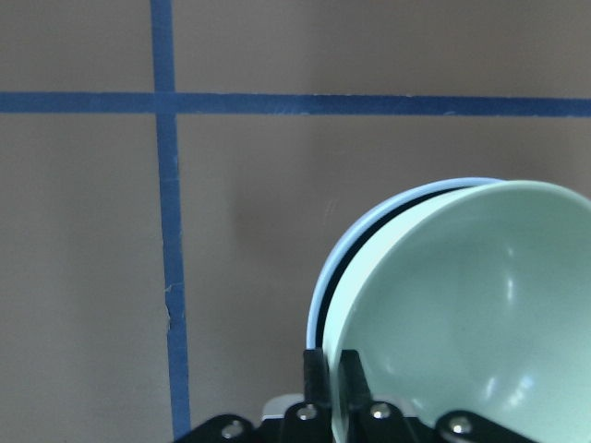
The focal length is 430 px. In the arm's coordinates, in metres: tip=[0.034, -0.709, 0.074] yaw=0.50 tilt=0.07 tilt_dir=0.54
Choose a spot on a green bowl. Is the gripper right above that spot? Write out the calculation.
Green bowl: at (472, 314)
Going straight down, the gripper lands at: (311, 312)
Gap right in the image ≈ 0.067 m
Gap up in the image ≈ 0.014 m
Image right, in the arm's axes = (cos(yaw), sin(yaw)) = (cos(0.50), sin(0.50)) = (0.878, 0.479)
Image up, in the arm's axes = (-sin(yaw), cos(yaw)) = (-0.479, 0.878)
Move = gap right × image right + gap up × image up = 0.067 × (0.878, 0.479) + 0.014 × (-0.479, 0.878) = (0.052, 0.044) m
New position = tip + move = (0.034, -0.709) + (0.052, 0.044) = (0.086, -0.665) m
Length of the move = √(0.052² + 0.044²) = 0.068 m
Lined up (within 0.02 m)? 0.068 ≥ 0.02, so no
